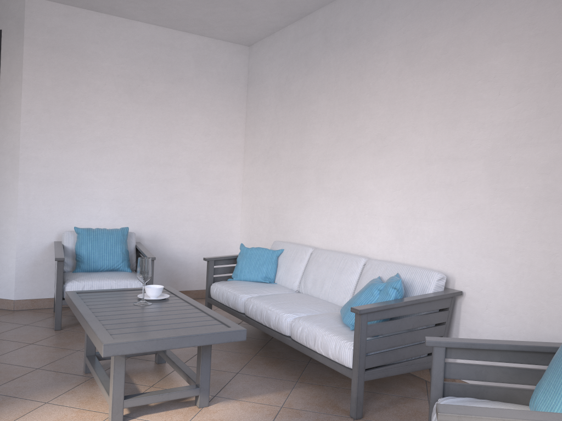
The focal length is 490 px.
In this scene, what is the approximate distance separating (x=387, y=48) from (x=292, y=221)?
1829mm

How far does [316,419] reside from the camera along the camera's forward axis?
8.44 feet

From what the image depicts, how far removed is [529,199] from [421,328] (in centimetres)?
95

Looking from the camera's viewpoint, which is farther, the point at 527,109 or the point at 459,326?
the point at 459,326

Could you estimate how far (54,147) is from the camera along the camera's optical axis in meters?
4.63

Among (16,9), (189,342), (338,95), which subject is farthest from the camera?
(16,9)

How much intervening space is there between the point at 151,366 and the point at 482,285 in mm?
2167

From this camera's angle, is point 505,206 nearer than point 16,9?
Yes

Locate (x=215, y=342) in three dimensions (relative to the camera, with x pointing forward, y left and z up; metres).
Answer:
(2.42, 0.32, -0.66)

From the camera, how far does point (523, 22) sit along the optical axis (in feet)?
8.88

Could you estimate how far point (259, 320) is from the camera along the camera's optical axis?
3519 millimetres

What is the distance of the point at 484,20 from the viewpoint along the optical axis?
2921 mm

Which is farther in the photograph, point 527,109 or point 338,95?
point 338,95

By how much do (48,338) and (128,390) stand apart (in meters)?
1.27

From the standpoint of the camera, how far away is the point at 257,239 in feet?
17.4

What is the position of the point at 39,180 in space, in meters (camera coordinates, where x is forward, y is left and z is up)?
(4.57, 2.27, 0.29)

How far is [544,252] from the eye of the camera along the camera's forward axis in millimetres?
2565

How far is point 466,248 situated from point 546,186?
2.00 ft

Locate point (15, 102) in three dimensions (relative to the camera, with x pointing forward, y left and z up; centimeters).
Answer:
(448, 244, 100)

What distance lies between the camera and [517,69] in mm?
2728

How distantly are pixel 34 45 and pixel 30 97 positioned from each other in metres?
0.49

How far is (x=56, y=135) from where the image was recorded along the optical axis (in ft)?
15.2

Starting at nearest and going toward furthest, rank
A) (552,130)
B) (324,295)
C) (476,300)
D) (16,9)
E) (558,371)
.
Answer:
(558,371), (552,130), (476,300), (324,295), (16,9)
